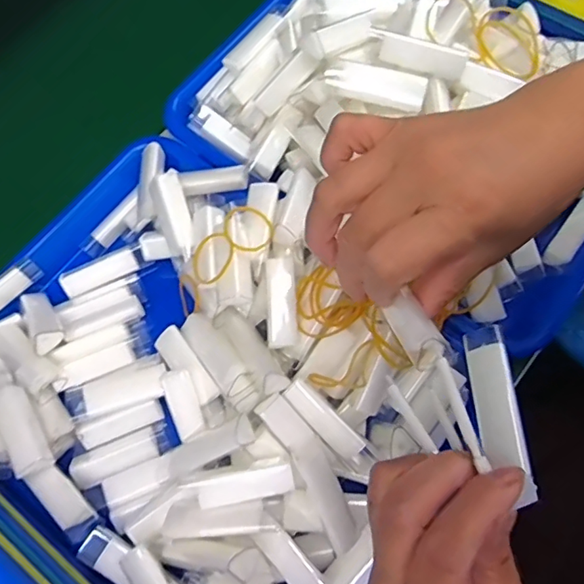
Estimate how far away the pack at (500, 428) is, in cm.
21.7
